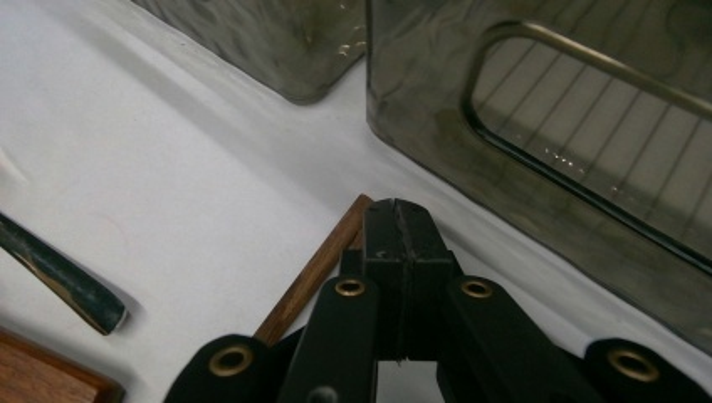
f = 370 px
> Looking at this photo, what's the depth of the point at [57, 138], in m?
0.138 meters.
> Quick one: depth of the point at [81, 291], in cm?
10.8 centimeters.
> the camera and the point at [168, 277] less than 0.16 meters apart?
Yes.
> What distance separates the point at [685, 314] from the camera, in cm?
9.1 centimeters.
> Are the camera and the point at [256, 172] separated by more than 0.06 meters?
Yes.
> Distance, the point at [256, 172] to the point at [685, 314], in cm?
12.9 centimeters.
